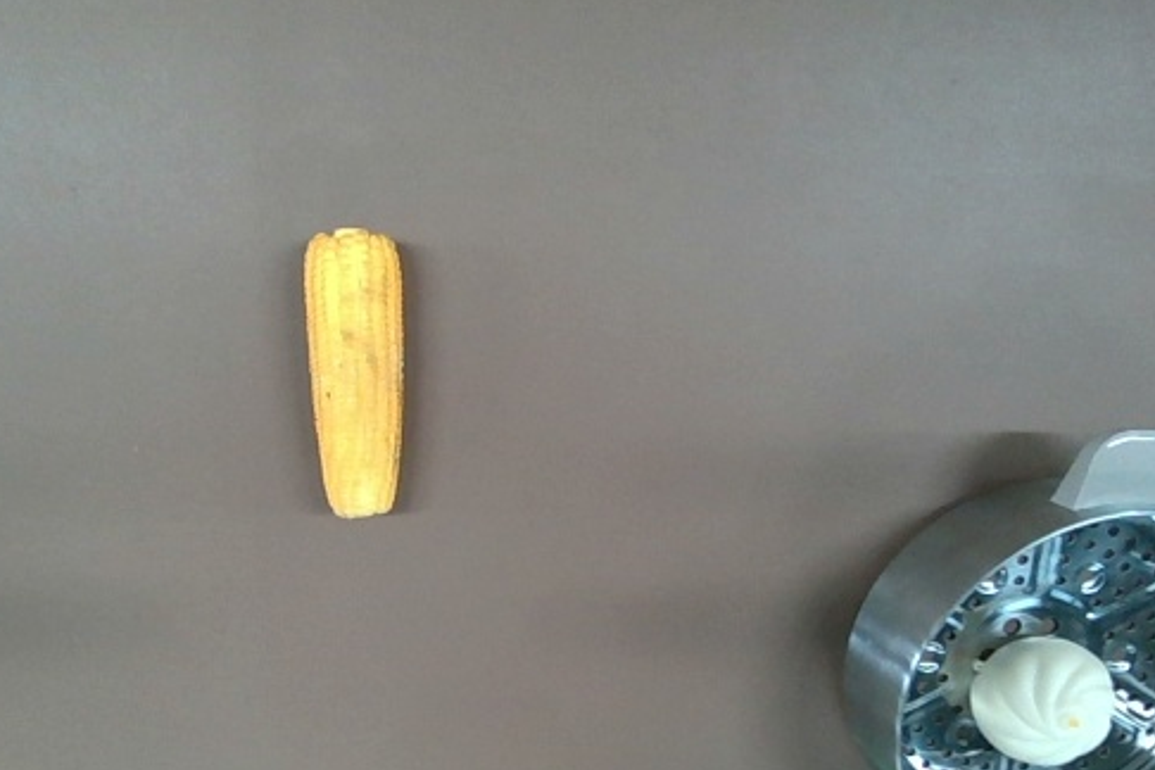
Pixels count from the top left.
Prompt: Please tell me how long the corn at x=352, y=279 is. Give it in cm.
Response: 15 cm

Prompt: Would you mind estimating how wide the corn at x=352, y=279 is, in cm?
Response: 5 cm

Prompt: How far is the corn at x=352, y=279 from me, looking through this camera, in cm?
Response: 47 cm

